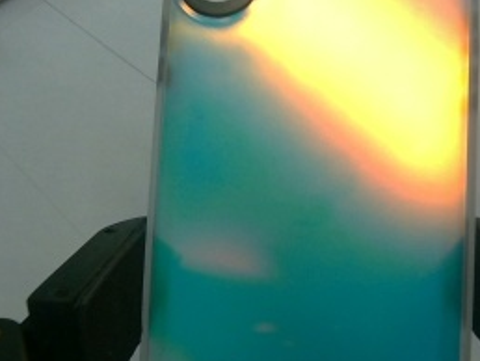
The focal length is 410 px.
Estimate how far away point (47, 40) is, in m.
0.276
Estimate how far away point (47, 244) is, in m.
0.210
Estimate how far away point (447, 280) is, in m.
0.082
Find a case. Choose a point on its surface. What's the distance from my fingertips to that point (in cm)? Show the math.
Where the fingertips would meet: pixel (299, 244), depth ≈ 11.2 cm
Case: pixel (311, 229), depth ≈ 8.3 cm
Forward = object depth − fingertip depth = 8.3 − 11.2 = -2.9 cm
Right of the fingertips ≈ 0.0 cm
Down from the fingertips ≈ -0.5 cm
Straight-line distance = √(forward² + right² + down²) = √((-2.9)² + 0.0² + (-0.5)²) = 2.9 cm
